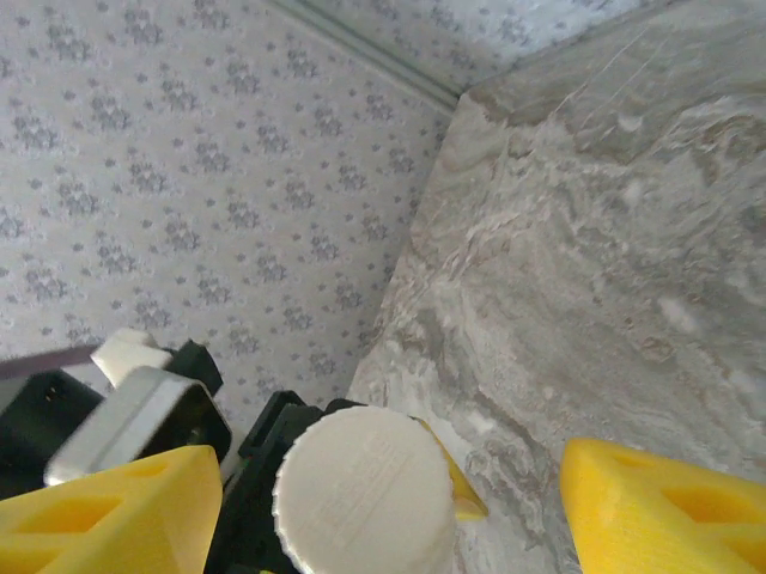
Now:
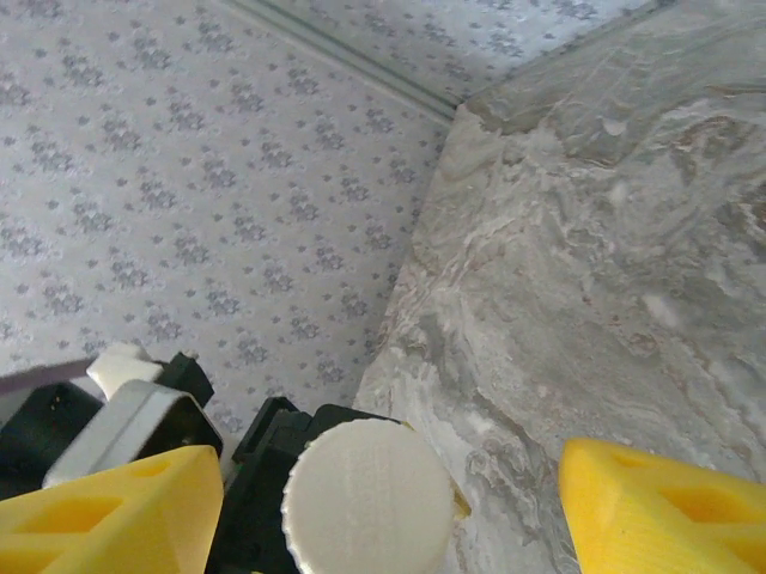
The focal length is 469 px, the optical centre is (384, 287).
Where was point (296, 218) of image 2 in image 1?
[291, 205]
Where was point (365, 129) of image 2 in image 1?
[365, 116]
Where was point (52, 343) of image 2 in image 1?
[33, 330]
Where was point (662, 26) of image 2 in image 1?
[683, 19]
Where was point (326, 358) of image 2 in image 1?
[318, 349]
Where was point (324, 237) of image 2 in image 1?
[320, 226]
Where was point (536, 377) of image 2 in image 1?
[542, 378]
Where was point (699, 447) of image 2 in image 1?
[717, 458]
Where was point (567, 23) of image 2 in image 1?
[581, 12]
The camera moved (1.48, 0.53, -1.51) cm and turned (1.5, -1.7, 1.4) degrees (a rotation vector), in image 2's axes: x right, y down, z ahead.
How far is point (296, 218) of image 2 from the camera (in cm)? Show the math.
In image 1: (291, 205)
Lens distortion: small
Corrected for the turn = (291, 205) rotated by (-1.5, 1.7, -1.4) degrees = (304, 220)
Disparity in x = 304 - 296 = 8 px, too small to triangulate
Depth ≈ 71.2 cm
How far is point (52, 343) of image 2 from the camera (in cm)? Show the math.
In image 1: (33, 330)
Lens distortion: small
Corrected for the turn = (33, 330) rotated by (-1.5, 1.7, -1.4) degrees = (55, 350)
Disparity in y = 350 - 343 = 7 px, too small to triangulate
Depth ≈ 61.6 cm
